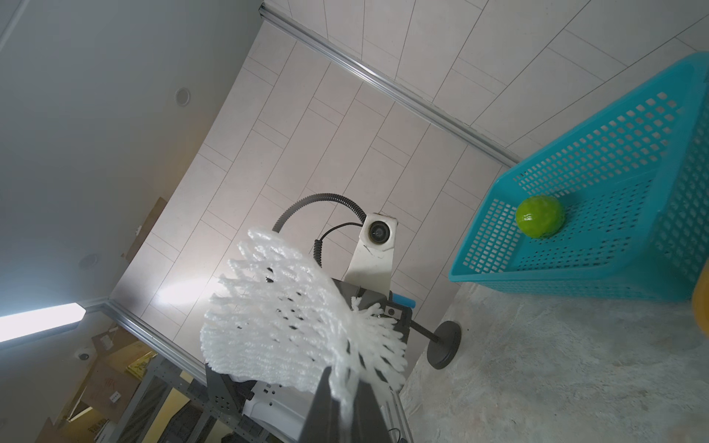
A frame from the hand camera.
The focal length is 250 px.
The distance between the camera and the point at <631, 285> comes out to 25.0 cm.
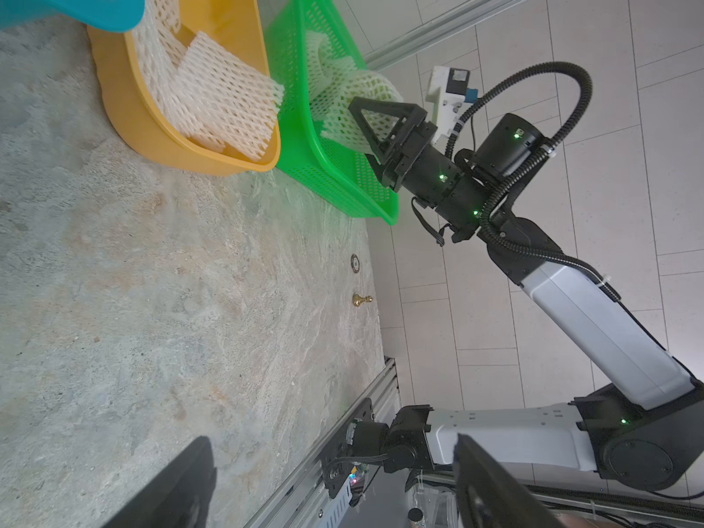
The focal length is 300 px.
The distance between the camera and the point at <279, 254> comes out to 40.7 cm.
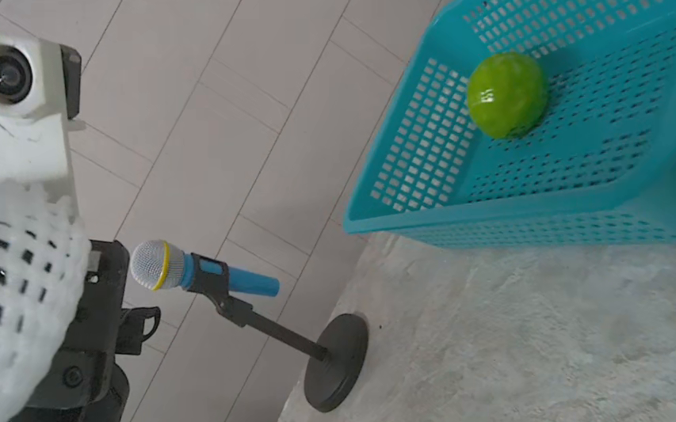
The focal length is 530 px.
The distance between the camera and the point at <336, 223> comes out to 80.3 cm.
